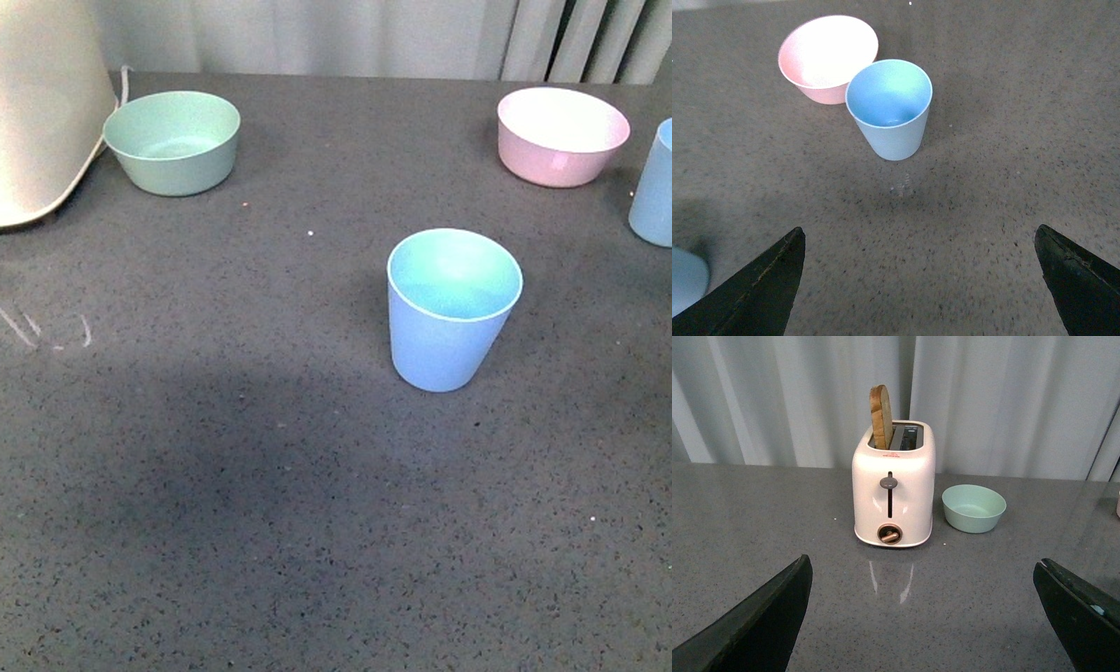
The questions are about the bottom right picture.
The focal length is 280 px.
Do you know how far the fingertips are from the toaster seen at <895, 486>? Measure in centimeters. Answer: 28.1 cm.
